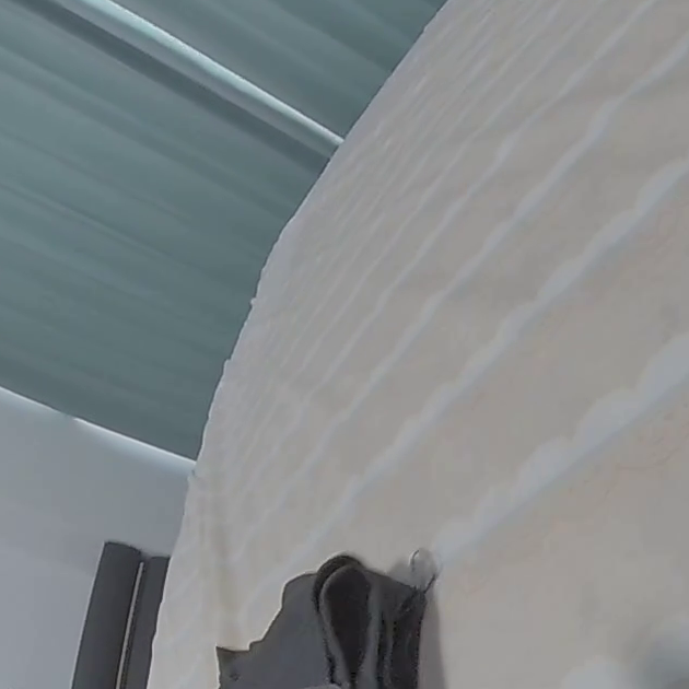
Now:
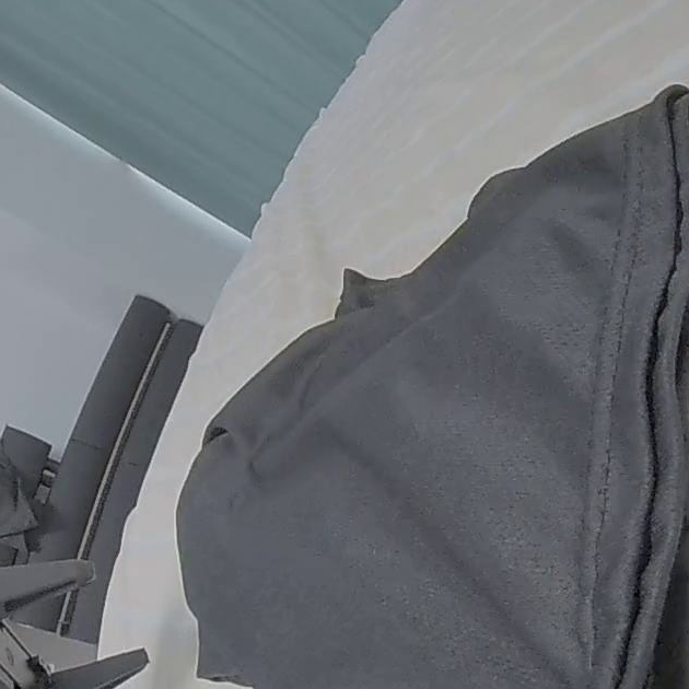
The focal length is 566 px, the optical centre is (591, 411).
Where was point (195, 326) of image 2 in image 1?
[162, 568]
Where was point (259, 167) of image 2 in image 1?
[194, 397]
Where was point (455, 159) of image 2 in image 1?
[293, 496]
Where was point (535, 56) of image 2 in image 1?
[337, 381]
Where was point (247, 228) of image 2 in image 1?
[197, 453]
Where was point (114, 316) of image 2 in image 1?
[88, 565]
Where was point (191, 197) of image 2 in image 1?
[138, 435]
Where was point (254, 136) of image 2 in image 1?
[182, 369]
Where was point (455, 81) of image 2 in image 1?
[296, 386]
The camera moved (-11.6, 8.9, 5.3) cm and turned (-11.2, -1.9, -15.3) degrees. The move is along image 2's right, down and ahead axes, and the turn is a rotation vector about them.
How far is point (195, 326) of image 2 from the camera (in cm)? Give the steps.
Same point in image 1: (162, 568)
Lens distortion: too large to triangulate
Depth by eye ≈ 186.9 cm
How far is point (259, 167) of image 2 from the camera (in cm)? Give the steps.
Same point in image 1: (194, 397)
Lens distortion: too large to triangulate
Depth by eye ≈ 184.7 cm
